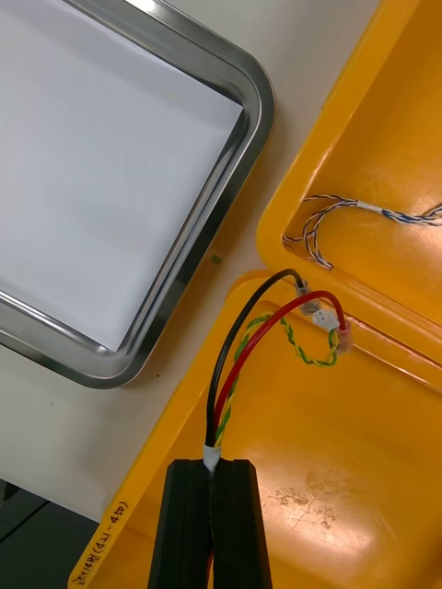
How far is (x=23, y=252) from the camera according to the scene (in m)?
0.285

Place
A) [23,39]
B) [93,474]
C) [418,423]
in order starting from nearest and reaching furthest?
[23,39] → [418,423] → [93,474]

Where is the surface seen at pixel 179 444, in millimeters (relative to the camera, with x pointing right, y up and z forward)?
(-30, -132, 320)

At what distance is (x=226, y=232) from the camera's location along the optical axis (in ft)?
0.914

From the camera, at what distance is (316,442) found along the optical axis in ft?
1.033

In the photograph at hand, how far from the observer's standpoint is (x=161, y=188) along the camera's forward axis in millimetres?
268

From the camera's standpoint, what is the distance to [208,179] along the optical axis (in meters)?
0.265

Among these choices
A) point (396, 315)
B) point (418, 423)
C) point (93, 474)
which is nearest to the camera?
point (396, 315)

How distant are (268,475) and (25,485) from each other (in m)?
0.233

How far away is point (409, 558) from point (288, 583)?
0.117 meters

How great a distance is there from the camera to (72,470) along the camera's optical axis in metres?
0.339

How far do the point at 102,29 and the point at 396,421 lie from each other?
0.375m

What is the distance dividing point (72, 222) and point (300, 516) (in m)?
0.328

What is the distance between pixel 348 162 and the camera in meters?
0.260

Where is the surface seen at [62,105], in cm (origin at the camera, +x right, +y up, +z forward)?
(-10.8, 13.5, 25.7)

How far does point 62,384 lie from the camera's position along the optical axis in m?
0.318

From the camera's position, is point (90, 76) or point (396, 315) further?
point (90, 76)

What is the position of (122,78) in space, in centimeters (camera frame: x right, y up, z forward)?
(-6.3, 15.0, 25.1)

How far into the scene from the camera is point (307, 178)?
0.666 ft

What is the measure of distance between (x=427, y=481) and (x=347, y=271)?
0.210m

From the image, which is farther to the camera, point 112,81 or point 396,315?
point 112,81

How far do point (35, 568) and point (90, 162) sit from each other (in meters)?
0.867
